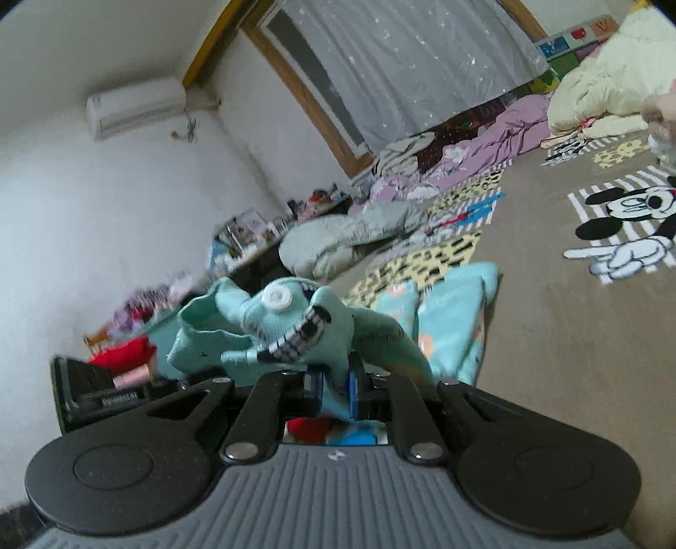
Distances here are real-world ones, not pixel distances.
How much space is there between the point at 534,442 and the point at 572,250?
31.8cm

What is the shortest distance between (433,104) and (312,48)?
843 millimetres

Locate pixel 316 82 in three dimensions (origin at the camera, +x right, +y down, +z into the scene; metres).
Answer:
(-0.119, -1.334, 1.764)

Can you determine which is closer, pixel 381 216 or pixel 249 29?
pixel 381 216

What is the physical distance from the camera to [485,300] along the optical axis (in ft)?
0.965

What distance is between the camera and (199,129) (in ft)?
7.067

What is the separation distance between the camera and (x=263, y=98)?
6.592 feet

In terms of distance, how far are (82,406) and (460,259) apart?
503 millimetres

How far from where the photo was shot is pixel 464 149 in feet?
3.849

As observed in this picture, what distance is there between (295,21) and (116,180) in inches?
61.28

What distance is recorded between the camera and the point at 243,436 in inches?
2.37

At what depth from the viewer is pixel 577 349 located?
17.0cm

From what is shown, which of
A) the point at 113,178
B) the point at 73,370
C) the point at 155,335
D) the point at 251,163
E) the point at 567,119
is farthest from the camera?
the point at 251,163

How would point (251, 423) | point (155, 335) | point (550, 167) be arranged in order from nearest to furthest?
point (251, 423) → point (550, 167) → point (155, 335)

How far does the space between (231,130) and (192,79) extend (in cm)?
62.6

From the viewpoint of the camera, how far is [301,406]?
8.9cm

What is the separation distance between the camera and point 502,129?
1003 mm

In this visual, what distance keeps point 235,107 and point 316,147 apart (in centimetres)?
86.9

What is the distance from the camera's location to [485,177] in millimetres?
933

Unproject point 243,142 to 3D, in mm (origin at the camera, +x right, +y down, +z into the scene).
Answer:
(-749, -1180, 2334)

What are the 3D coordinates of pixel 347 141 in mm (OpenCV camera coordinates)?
(81, -936, 1906)

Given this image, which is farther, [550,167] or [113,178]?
[113,178]

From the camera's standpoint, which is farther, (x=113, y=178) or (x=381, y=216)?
(x=113, y=178)
